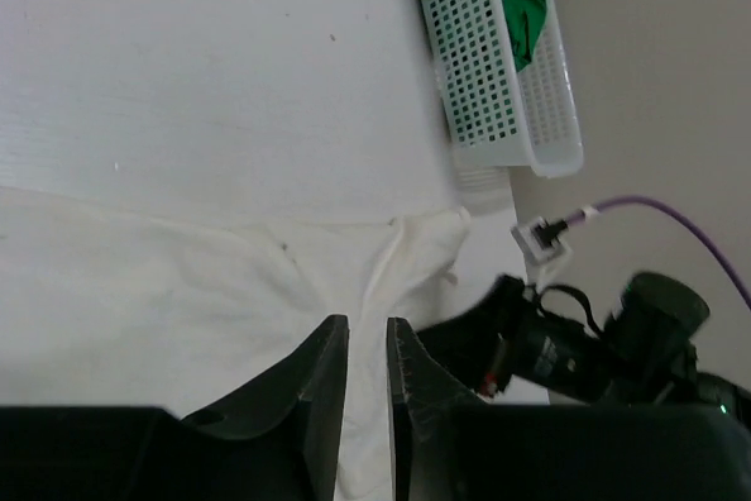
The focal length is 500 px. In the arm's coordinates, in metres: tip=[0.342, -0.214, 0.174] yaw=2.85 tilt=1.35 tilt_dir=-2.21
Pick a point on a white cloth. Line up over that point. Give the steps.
White cloth: pixel (122, 308)
Where the gripper would land: (93, 358)
Offset right in the picture ≈ 0.011 m
Offset up in the picture ≈ 0.027 m
Picture right, in the arm's axes = (cos(yaw), sin(yaw)) = (cos(2.85), sin(2.85)) = (-0.958, 0.287)
Picture up, in the arm's axes = (-sin(yaw), cos(yaw)) = (-0.287, -0.958)
Move = offset right × picture right + offset up × picture up = 0.011 × (-0.958, 0.287) + 0.027 × (-0.287, -0.958) = (-0.018, -0.023) m
Goal = tip + move = (0.342, -0.214) + (-0.018, -0.023) = (0.324, -0.237) m
Distance to move = √((-0.018)² + (-0.023)²) = 0.029 m
Lined up before the move (within 0.02 m)? 0.029 ≥ 0.02, so no
